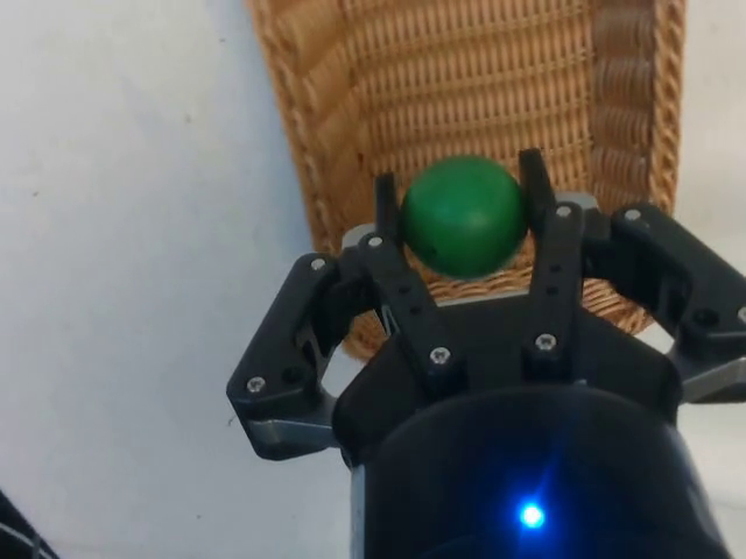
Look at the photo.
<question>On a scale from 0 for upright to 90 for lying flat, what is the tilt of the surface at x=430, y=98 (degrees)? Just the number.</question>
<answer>89</answer>
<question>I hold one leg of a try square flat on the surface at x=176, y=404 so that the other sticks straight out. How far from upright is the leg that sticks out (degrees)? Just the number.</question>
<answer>0</answer>
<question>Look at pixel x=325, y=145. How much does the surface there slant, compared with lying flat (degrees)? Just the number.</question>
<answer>66</answer>
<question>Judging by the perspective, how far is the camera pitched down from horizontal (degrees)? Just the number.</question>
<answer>55</answer>
